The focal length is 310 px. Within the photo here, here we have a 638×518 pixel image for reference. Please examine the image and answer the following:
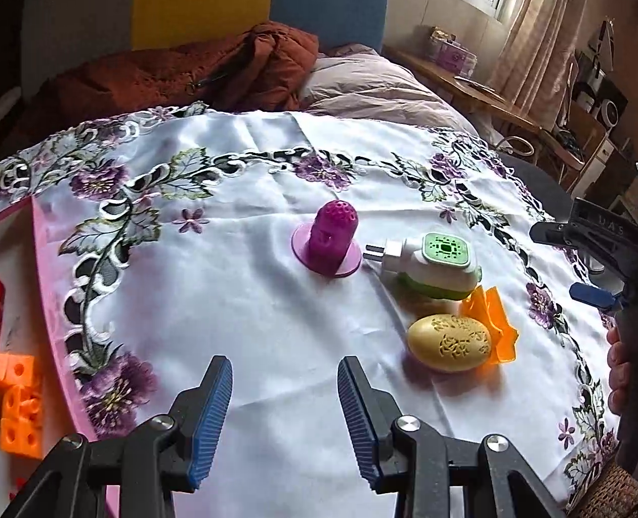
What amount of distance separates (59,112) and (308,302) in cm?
64.6

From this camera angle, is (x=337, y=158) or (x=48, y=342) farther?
(x=337, y=158)

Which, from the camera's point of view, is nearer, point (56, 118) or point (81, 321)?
point (81, 321)

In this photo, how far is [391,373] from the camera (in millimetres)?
188

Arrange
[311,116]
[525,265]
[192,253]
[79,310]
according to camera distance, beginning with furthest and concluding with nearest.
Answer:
[311,116]
[525,265]
[192,253]
[79,310]

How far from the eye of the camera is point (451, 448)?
70 mm

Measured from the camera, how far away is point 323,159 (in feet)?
1.09

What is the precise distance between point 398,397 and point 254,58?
0.61m

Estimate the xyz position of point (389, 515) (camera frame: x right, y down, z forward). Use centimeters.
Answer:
(4.4, 13.9, 12.5)

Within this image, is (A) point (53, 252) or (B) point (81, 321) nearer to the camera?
(B) point (81, 321)

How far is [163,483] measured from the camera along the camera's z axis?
0.164ft

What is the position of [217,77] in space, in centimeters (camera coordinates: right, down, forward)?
(-19.0, -36.7, 52.2)

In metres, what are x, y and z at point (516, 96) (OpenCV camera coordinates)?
(1.038, -0.844, 1.207)

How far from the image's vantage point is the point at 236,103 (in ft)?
1.77

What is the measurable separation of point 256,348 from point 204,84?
0.55m

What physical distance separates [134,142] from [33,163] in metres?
0.13

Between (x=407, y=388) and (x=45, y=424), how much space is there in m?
0.22

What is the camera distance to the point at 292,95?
0.57 meters

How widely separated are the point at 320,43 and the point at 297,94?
14.10 inches

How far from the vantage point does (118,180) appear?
25.0 cm

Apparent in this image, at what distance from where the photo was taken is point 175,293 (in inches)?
7.34

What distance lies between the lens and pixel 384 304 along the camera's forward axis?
224mm

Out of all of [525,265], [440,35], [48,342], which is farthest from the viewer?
[440,35]
